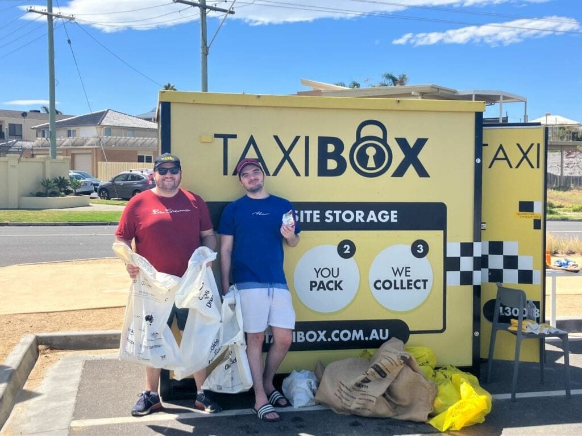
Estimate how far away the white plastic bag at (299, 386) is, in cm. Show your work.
Edges: (300, 370), (300, 408)
Physical span: about 29.3 cm
Span in the image = 408 - 370 = 38 px
Focal length: about 570 px
Depth = focal length * physical span / span in the image = 570 * 29.3 / 38 = 439.5 cm
